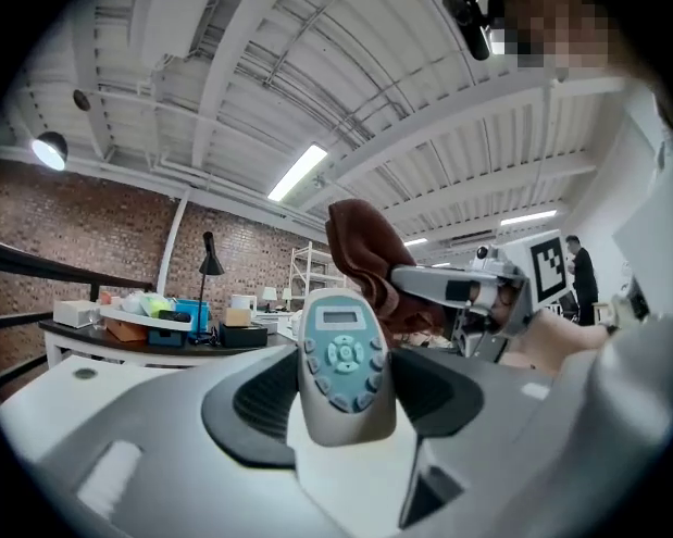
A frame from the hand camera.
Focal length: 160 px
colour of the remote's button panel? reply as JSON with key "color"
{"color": "teal"}
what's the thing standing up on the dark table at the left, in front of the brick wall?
It's a black desk lamp.
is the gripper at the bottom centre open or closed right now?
Closed on an object
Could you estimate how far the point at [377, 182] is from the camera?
8.5 feet
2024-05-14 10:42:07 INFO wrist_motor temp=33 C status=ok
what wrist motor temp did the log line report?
33 C
